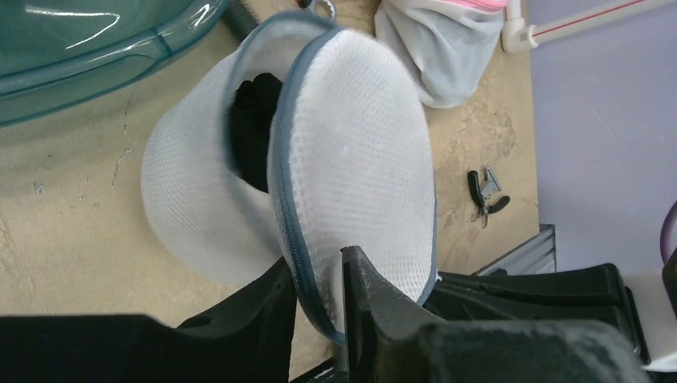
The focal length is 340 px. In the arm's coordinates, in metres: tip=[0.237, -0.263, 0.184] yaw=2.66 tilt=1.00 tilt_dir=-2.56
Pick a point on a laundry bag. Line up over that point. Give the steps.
Laundry bag: at (349, 197)
Spot straight below the gripper: (325, 252)
Offset right in the picture ≈ 0.013 m
Offset up in the picture ≈ 0.023 m
Picture right, in the arm's axes = (cos(yaw), sin(yaw)) = (cos(2.66), sin(2.66)) = (-0.886, 0.463)
Picture up, in the arm's axes = (-sin(yaw), cos(yaw)) = (-0.463, -0.886)
Move = offset right * picture right + offset up * picture up = 0.013 * (-0.886, 0.463) + 0.023 * (-0.463, -0.886) = (-0.022, -0.014) m
New position = tip + move = (0.237, -0.263) + (-0.022, -0.014) = (0.215, -0.277) m
Distance to move = sqrt((-0.022)^2 + (-0.014)^2) = 0.026 m
Lined up already (within 0.02 m)? 0.026 >= 0.02, so no
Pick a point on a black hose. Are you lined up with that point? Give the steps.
Black hose: at (240, 21)
Spot straight below the gripper: (325, 252)
Offset right in the picture ≈ 0.017 m (as if seen from straight overhead; perspective puts the point's pixel left of the landing spot)
Offset up in the picture ≈ 0.164 m
Picture right, in the arm's axes = (cos(yaw), sin(yaw)) = (cos(2.66), sin(2.66)) = (-0.886, 0.463)
Picture up, in the arm's axes = (-sin(yaw), cos(yaw)) = (-0.463, -0.886)
Move = offset right * picture right + offset up * picture up = 0.017 * (-0.886, 0.463) + 0.164 * (-0.463, -0.886) = (-0.091, -0.137) m
New position = tip + move = (0.237, -0.263) + (-0.091, -0.137) = (0.146, -0.400) m
Distance to move = sqrt((-0.091)^2 + (-0.137)^2) = 0.164 m
Lined up (within 0.02 m)? 0.164 >= 0.02, so no
